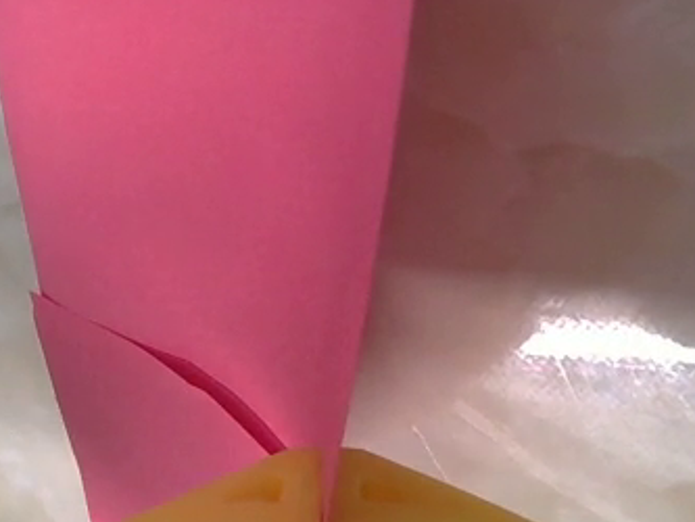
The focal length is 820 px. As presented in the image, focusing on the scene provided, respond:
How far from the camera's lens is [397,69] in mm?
110

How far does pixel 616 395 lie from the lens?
0.363ft

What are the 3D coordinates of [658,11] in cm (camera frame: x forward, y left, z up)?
(8.8, -3.4, 2.7)

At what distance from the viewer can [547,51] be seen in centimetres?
9.6

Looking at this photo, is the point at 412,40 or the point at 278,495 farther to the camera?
the point at 412,40

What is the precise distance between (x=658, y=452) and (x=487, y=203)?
3.9 centimetres

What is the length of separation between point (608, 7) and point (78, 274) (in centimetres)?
11.1

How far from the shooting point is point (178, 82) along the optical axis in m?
0.13

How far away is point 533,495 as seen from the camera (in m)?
0.12

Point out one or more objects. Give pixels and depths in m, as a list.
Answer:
- plane (197,46): 0.123 m

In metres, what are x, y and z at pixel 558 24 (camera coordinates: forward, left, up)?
(0.094, -0.025, 0.028)

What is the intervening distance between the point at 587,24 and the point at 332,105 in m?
0.04

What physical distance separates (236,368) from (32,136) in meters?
0.06

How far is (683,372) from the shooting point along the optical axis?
105 mm

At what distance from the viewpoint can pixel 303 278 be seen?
0.13 meters

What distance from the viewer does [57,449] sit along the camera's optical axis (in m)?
0.19

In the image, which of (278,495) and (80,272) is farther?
(80,272)

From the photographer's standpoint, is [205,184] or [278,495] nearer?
[278,495]
